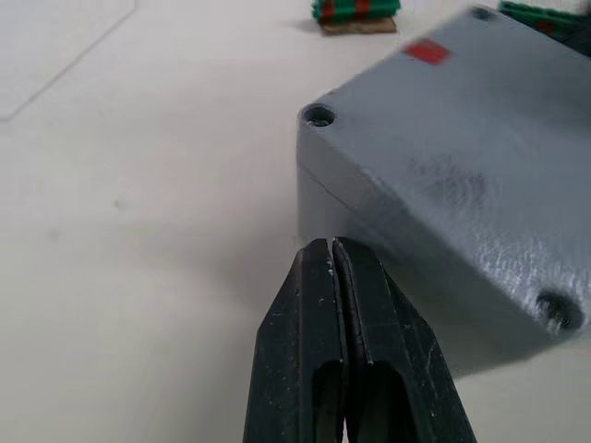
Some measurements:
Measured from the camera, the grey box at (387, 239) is 7.9 cm away.
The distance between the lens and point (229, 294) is 12.3 cm.
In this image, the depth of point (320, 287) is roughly 7.0 cm.
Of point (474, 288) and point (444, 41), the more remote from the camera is point (444, 41).
